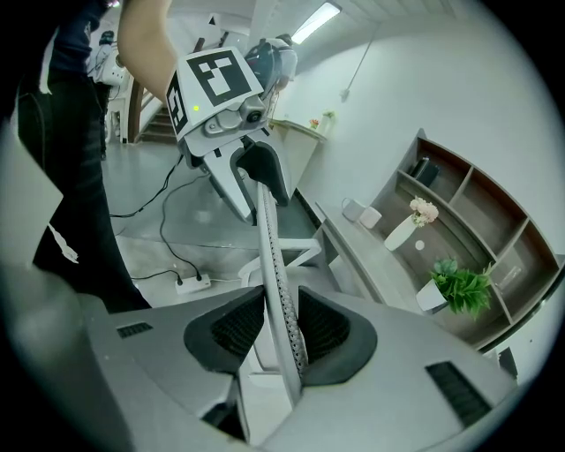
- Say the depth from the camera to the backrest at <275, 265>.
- I'd estimate 11.5 cm.
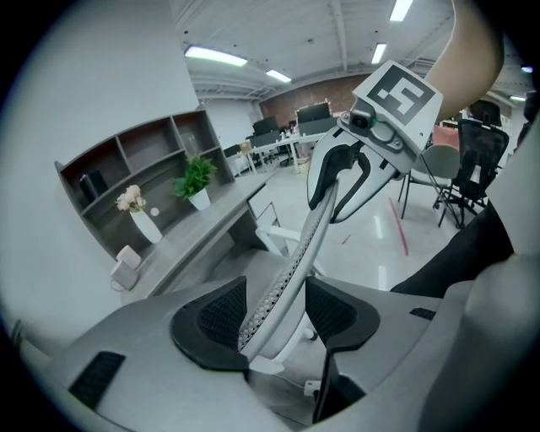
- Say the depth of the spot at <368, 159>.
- I'd estimate 12.3 cm.
